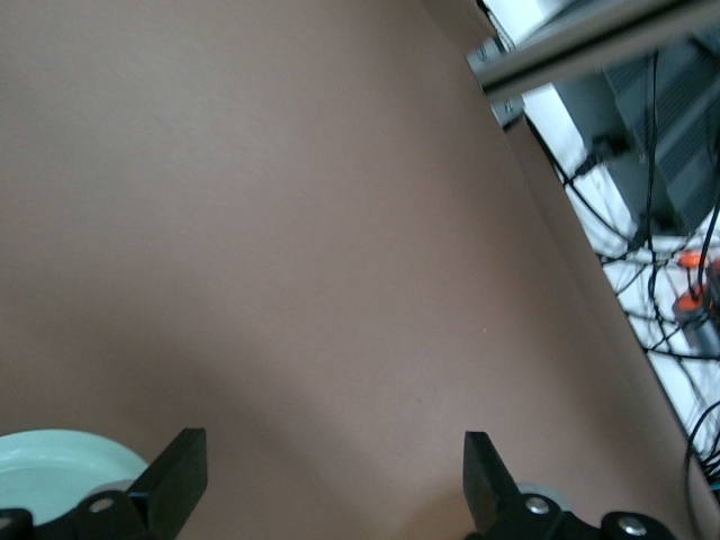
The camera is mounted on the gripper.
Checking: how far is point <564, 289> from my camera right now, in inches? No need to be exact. Somewhere near 19 inches.
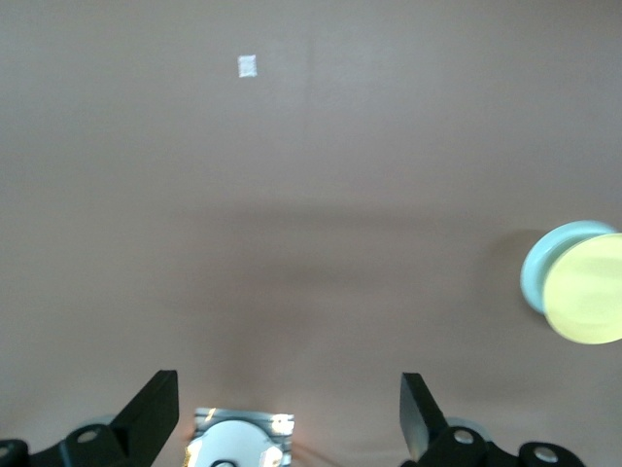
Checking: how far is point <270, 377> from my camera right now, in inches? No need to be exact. Somewhere near 29 inches.
